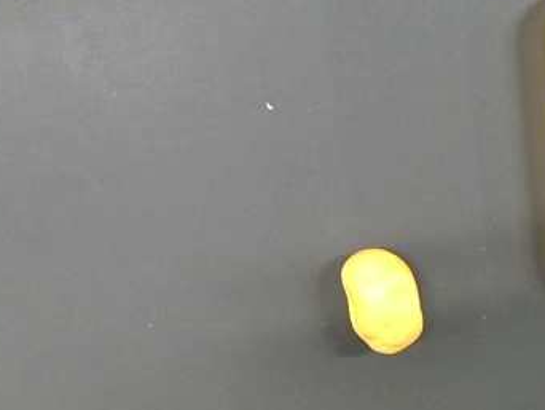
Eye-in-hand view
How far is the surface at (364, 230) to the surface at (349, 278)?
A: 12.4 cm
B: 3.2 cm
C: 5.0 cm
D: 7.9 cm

C

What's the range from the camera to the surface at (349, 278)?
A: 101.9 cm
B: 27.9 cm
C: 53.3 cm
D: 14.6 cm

C

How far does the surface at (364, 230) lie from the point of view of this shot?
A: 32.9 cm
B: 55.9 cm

B

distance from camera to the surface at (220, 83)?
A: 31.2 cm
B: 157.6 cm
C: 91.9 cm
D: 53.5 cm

D

